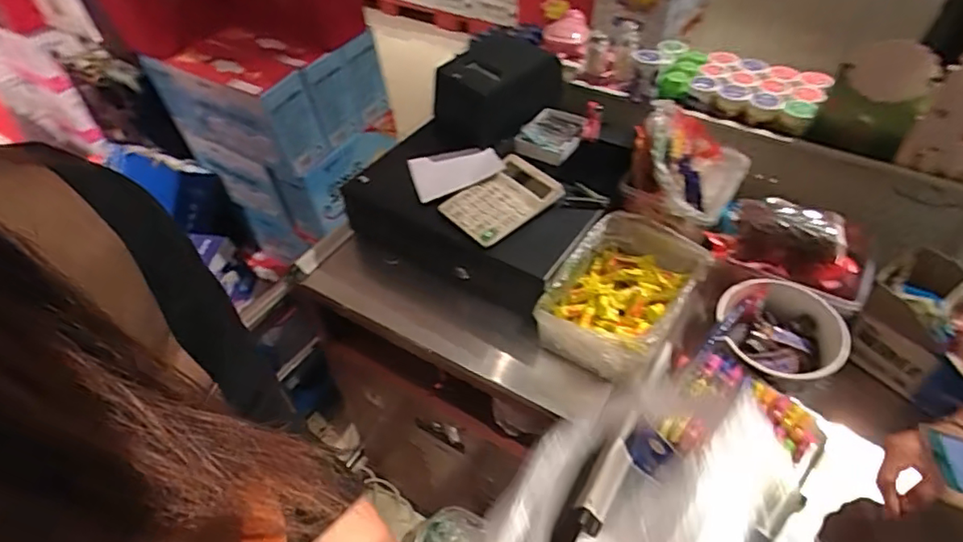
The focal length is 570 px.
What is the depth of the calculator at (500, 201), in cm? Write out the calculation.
Edges: (459, 229), (541, 170)
Physical size ≈ 15.7 cm
Size in pixels = √((541 - 459)² + (229 - 170)²) = 101 px
Distance from the camera = focal length · physical size / size in pixels = 570 · 15.7 / 101 = 88.6 cm
